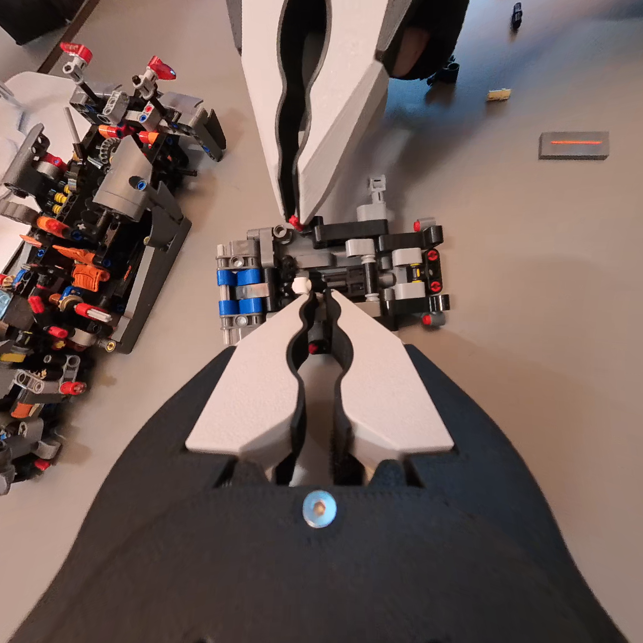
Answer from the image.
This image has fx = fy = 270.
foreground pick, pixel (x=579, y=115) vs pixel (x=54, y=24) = pixel (x=579, y=115)
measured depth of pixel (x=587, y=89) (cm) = 16.1
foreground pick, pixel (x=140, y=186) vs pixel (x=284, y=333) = pixel (x=284, y=333)
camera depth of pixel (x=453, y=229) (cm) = 15.7
